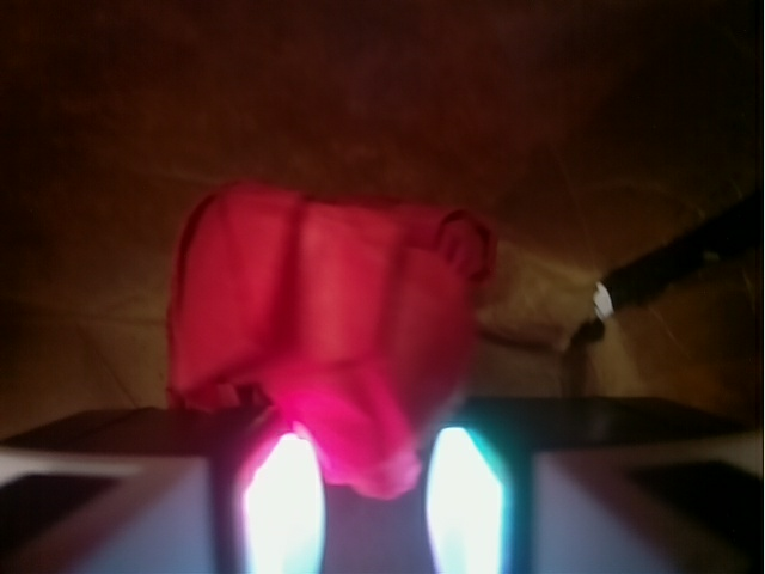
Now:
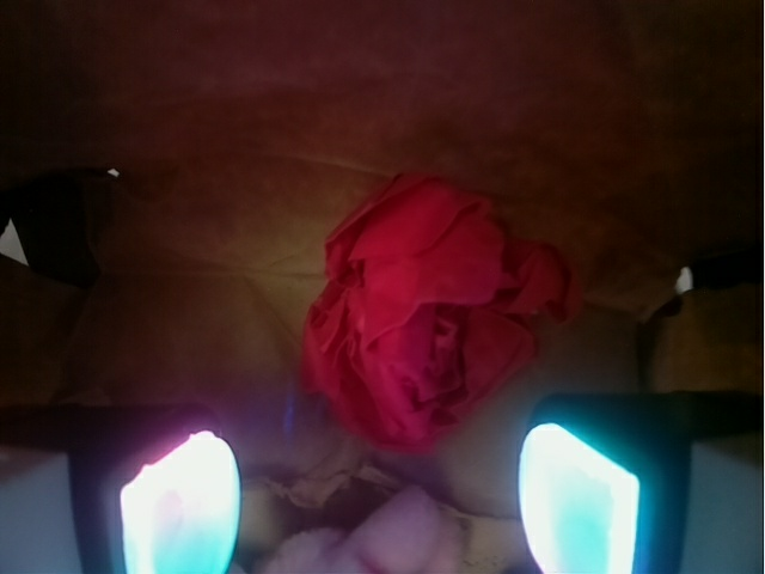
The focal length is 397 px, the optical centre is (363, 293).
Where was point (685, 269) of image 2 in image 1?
[601, 286]
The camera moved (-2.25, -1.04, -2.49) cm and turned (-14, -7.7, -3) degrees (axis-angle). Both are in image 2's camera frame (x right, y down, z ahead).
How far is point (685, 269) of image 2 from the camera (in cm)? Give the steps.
Same point in image 1: (601, 286)
Lens distortion: too large to triangulate
Estimated depth ~ 9.4 cm
